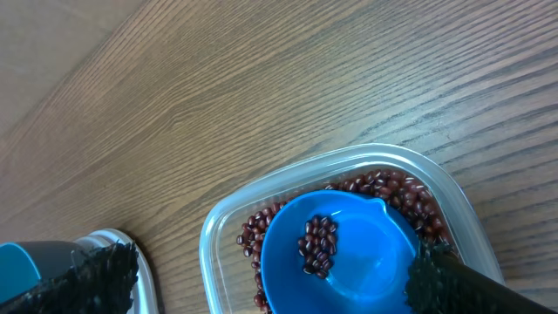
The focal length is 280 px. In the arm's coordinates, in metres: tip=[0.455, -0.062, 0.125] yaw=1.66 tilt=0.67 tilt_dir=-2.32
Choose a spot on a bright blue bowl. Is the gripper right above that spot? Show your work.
Bright blue bowl: pixel (361, 288)
Spot straight below the gripper: (349, 217)
Error right in the image ≈ 0.006 m
Error up in the image ≈ -0.044 m
Image right, in the arm's axes = (cos(yaw), sin(yaw)) = (cos(1.66), sin(1.66)) = (-0.089, 0.996)
Image up, in the arm's axes = (-sin(yaw), cos(yaw)) = (-0.996, -0.089)
Move = error right × image right + error up × image up = 0.006 × (-0.089, 0.996) + (-0.044) × (-0.996, -0.089) = (0.043, 0.010) m
New position = tip + move = (0.455, -0.062) + (0.043, 0.010) = (0.498, -0.052) m
Distance to move = √(0.043² + 0.010²) = 0.044 m
Lined up (within 0.02 m)? 0.044 ≥ 0.02, so no
